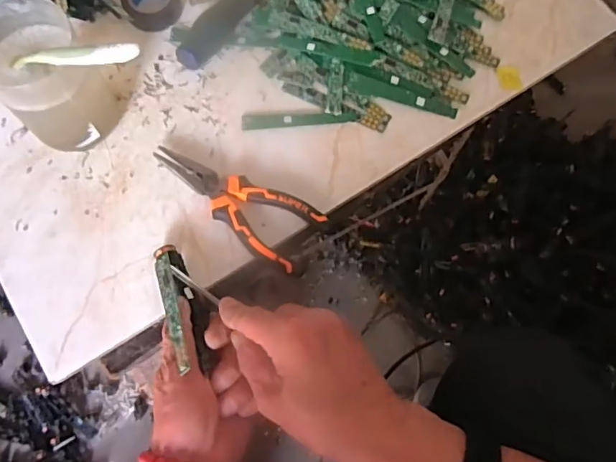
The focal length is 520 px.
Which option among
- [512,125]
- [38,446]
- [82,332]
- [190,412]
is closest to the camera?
[190,412]

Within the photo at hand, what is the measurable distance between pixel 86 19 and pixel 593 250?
0.705 m

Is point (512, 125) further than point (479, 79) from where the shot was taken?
Yes

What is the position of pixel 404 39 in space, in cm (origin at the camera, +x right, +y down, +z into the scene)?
(8.7, -17.3, 46.8)

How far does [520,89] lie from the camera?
1.537ft

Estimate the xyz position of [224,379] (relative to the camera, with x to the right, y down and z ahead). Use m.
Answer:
(-0.057, 0.102, 0.354)

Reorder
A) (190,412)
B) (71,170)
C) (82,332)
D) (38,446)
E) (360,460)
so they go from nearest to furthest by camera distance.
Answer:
(360,460)
(190,412)
(82,332)
(71,170)
(38,446)

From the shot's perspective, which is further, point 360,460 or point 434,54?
point 434,54

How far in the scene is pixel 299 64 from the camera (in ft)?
1.515

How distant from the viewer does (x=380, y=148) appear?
446 millimetres

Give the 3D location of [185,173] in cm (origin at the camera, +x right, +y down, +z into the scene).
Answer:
(-10.0, -4.7, 42.3)

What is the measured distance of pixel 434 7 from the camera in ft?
1.560

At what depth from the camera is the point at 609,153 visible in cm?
84.4

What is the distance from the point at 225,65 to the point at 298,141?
100 millimetres

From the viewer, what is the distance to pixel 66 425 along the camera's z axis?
762mm

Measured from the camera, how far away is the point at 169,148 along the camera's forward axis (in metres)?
0.430

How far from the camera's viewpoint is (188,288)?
1.268 feet

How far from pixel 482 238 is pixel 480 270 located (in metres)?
0.052

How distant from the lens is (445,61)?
0.465 meters

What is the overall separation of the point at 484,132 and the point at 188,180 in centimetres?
62.6

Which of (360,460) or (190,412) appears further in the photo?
(190,412)

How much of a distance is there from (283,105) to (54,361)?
0.275m

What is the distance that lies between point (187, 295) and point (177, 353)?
5.2cm
